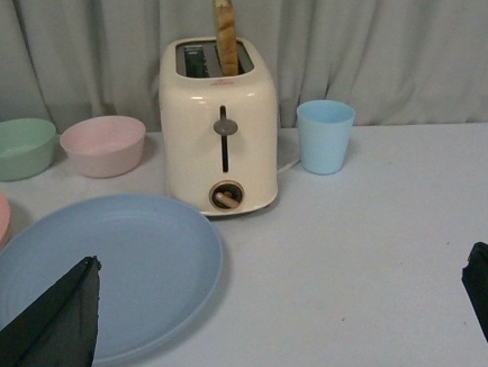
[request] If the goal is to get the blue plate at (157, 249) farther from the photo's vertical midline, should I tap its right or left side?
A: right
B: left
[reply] A
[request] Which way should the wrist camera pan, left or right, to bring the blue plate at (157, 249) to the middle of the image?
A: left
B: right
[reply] A
